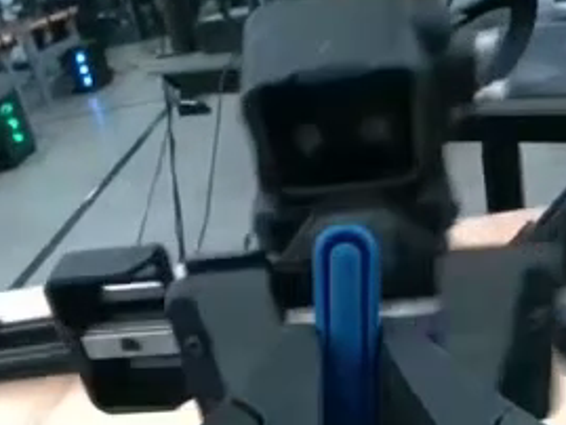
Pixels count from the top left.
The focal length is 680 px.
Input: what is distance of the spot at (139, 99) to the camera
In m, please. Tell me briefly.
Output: Roughly 5.42 m from the viewpoint.
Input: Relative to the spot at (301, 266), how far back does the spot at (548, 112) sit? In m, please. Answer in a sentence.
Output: The spot at (548, 112) is farther by 0.56 m.
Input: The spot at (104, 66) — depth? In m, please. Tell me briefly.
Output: Maybe 5.32 m.
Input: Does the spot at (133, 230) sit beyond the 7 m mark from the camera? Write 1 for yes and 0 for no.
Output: 0
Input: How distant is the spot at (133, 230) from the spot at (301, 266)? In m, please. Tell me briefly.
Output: Roughly 3.11 m.
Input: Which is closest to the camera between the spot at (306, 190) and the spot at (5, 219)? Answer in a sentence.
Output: The spot at (306, 190) is the nearer one.
